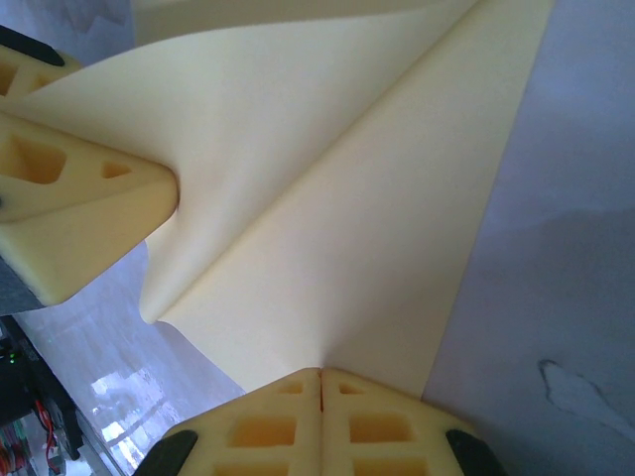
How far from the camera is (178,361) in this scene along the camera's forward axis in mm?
150

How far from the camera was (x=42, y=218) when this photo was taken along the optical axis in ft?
0.234

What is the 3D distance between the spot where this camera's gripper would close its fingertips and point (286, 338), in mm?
15

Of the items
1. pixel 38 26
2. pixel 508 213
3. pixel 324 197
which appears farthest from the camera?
pixel 38 26

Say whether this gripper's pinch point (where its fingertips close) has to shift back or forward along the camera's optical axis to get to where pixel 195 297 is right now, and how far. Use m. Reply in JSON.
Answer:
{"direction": "forward", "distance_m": 0.032}

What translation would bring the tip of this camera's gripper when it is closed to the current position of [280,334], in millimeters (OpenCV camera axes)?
(-10, -12, 7)

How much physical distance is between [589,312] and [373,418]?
0.040 meters

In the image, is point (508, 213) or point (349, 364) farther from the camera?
point (349, 364)

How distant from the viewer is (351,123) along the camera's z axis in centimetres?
6.9

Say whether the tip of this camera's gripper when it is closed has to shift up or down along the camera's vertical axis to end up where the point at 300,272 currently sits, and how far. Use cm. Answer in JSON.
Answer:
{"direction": "up", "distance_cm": 2.9}

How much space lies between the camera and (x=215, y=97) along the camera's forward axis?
77mm

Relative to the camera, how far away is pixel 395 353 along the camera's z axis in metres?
0.077

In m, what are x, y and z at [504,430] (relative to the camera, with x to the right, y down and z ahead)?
(0.032, 0.032, 0.065)

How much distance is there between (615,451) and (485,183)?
0.042 m

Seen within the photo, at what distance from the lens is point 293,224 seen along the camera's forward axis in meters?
0.086

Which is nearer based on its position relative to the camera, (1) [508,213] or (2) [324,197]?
(1) [508,213]

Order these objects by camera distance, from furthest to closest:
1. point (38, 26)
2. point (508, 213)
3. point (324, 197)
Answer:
point (38, 26), point (324, 197), point (508, 213)

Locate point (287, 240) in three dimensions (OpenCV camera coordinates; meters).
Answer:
(-0.007, 0.000, 0.089)

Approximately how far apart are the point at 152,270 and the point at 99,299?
9.0 centimetres

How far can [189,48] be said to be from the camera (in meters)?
0.071

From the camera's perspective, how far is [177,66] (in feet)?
0.243

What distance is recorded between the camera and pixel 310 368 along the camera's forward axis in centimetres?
9.0

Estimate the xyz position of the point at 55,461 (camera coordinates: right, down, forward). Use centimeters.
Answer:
(-25.9, 21.7, 38.1)

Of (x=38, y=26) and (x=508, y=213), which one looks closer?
(x=508, y=213)

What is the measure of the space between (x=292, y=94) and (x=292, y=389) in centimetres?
5.8

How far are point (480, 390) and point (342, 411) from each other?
0.024 m

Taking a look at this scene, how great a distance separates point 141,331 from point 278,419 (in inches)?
4.71
